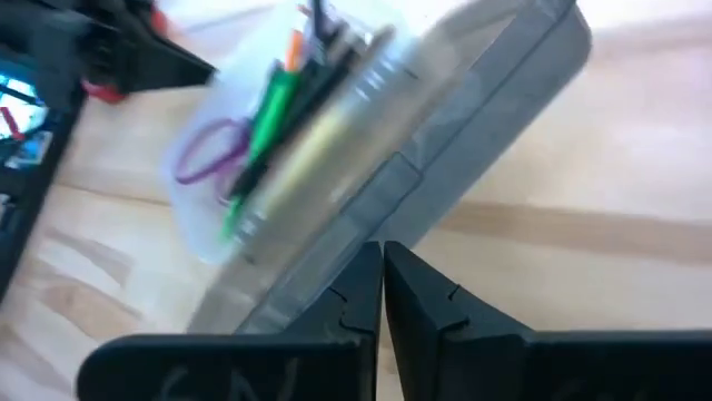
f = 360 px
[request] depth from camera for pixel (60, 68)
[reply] Roughly 20.8 centimeters from the viewpoint.
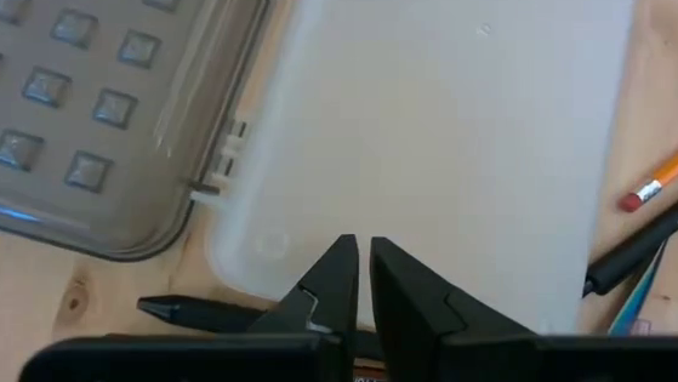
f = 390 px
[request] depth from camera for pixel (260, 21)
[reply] Roughly 14.5 centimeters from the viewpoint.
